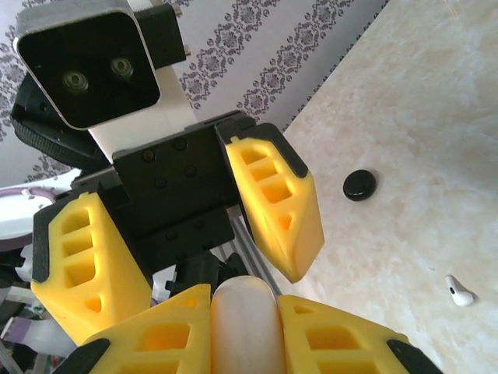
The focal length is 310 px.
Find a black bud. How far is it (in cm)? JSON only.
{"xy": [359, 185], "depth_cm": 44.0}
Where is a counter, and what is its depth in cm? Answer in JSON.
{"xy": [419, 118], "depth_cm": 44.2}
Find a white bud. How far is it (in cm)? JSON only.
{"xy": [459, 293], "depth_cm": 30.2}
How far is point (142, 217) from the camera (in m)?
0.160
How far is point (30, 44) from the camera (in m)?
0.102
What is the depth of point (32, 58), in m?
0.105
